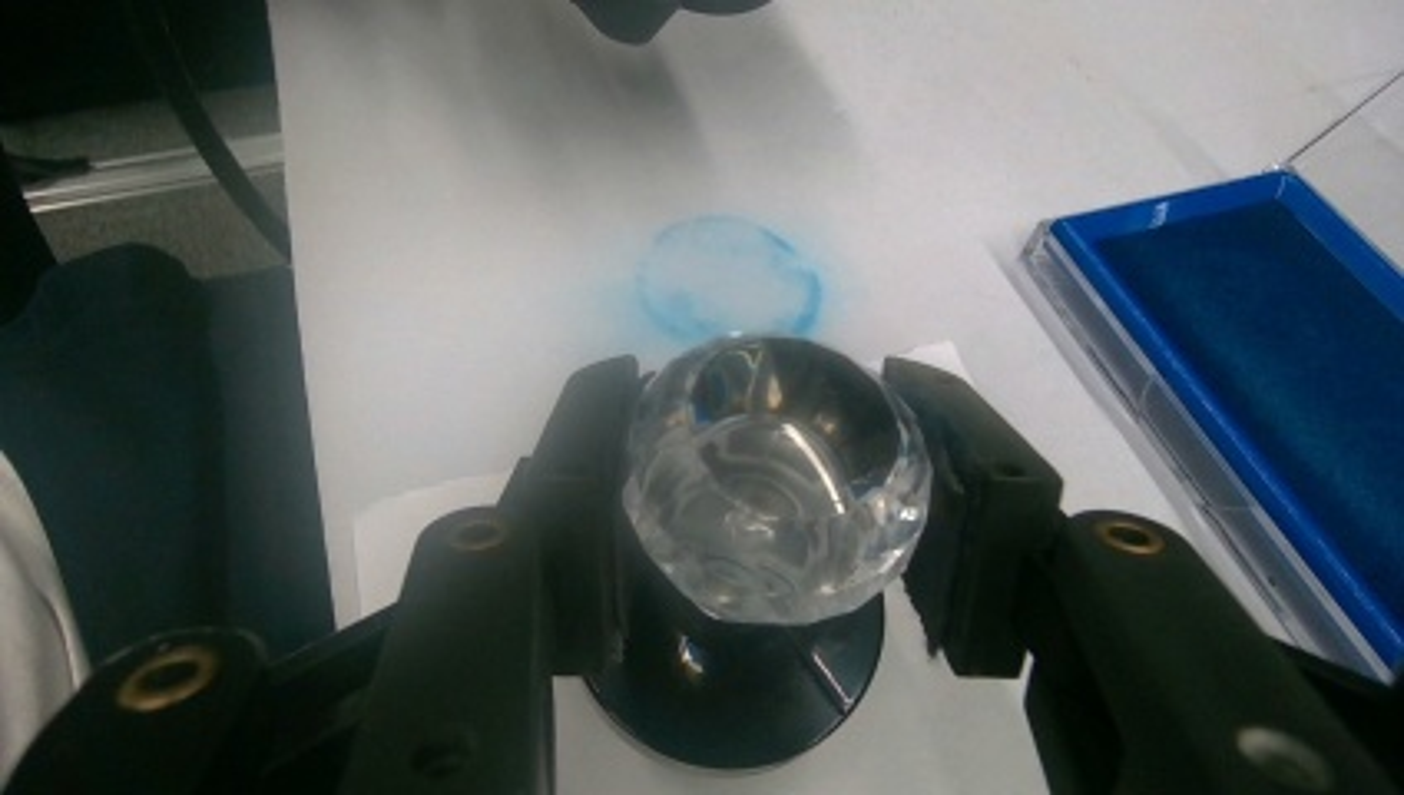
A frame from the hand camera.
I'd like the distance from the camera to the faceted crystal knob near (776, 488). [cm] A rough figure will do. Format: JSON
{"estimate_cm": 8}
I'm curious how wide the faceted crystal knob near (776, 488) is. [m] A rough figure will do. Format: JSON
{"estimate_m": 0.04}
